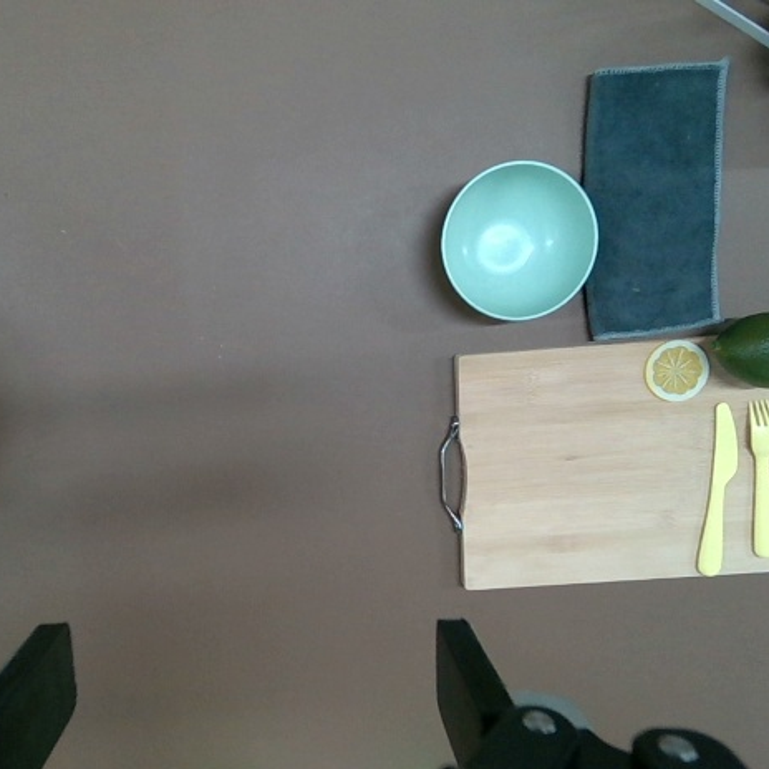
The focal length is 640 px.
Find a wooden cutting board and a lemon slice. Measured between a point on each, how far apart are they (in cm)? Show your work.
Wooden cutting board: pixel (587, 471), depth ≈ 61.8 cm
Lemon slice: pixel (677, 368), depth ≈ 59.6 cm
Gap across the image ≈ 12.4 cm
Depth gap = 61.8 − 59.6 = 2.2 cm
Straight-line distance = √(gap across the image² + depth gap²) = √(12.4² + 2.2²) = 12.6 cm
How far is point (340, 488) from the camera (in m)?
0.637
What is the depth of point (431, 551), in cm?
64.5
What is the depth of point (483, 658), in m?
0.129
